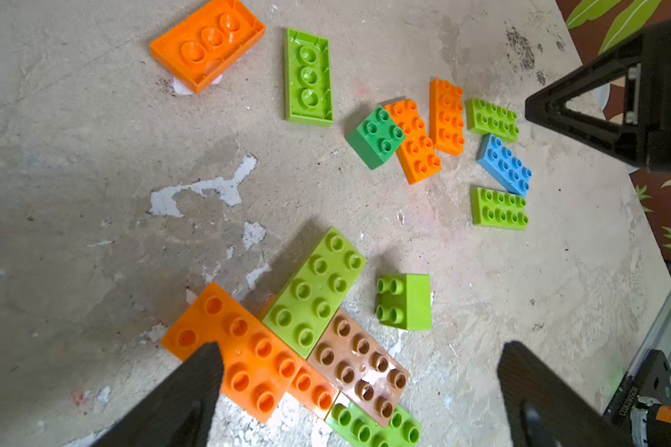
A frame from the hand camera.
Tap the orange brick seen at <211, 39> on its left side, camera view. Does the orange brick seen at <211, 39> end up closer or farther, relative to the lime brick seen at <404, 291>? Closer
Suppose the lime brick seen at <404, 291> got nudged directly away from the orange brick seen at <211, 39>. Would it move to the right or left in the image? Right
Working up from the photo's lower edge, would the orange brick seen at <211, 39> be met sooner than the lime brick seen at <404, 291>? No
